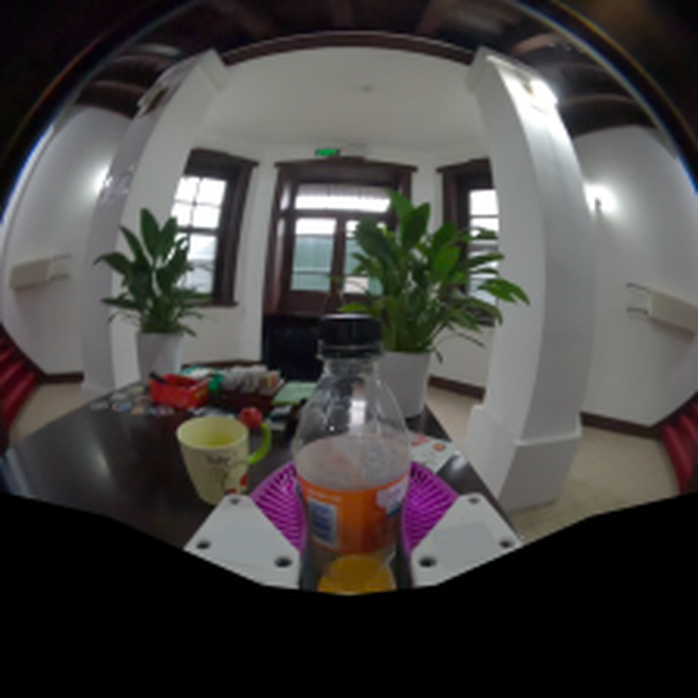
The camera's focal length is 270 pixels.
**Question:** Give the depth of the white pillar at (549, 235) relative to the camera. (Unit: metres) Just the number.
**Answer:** 0.851

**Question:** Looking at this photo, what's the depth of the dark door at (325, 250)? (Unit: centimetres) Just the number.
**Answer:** 370.8

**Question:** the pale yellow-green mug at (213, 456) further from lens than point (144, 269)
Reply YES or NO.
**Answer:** NO

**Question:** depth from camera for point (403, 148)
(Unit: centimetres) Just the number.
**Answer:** 296.7

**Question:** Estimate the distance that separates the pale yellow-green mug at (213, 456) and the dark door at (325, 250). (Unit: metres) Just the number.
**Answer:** 3.769

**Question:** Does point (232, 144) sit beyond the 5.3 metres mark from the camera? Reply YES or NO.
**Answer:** NO

